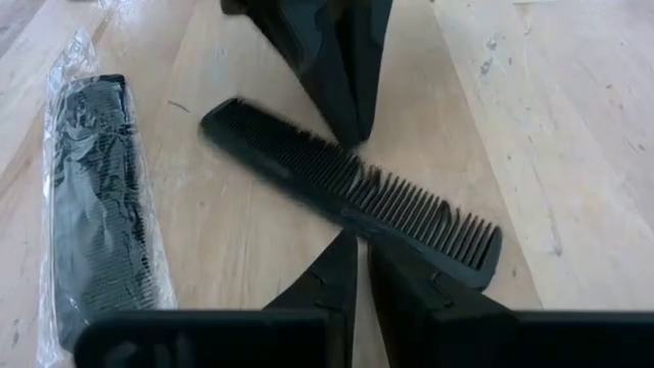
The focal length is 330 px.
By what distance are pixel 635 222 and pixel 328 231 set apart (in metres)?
0.11

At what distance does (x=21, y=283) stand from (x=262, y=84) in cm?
11.7

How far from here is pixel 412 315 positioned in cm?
6.7

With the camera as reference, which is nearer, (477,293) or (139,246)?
(477,293)

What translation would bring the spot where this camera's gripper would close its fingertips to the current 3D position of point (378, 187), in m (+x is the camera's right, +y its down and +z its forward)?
(0.008, -0.018, 0.015)

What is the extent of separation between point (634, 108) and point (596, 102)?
0.049 feet

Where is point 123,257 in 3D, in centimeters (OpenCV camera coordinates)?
(-6.9, 2.4, 11.0)

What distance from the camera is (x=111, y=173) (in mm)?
128

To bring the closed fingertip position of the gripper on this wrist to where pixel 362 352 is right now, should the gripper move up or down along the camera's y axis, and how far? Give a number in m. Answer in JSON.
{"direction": "down", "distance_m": 0.030}

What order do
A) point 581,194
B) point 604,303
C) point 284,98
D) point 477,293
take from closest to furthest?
point 477,293, point 604,303, point 581,194, point 284,98

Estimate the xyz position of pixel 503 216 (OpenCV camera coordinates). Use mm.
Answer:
(62, 11, 120)

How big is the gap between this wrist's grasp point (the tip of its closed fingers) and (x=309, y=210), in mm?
24

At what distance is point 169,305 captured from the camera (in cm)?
10.3

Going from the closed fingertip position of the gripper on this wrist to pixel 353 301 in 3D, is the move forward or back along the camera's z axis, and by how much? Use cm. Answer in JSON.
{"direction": "back", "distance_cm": 3.9}

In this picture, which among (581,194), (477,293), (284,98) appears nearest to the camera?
(477,293)

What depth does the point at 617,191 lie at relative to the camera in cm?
12.4

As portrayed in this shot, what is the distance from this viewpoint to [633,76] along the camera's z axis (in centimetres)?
15.8

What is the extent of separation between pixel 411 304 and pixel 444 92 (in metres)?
0.12

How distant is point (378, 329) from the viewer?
0.10 metres

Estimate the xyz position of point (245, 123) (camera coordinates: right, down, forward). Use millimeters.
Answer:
(-36, -27, 141)

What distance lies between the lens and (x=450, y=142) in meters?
0.14

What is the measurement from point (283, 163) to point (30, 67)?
0.489 ft

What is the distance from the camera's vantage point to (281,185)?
0.12 m

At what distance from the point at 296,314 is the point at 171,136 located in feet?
0.42

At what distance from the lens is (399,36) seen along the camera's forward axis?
17.8 cm

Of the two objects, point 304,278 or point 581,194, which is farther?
point 581,194

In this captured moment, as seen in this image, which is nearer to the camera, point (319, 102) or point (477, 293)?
point (477, 293)
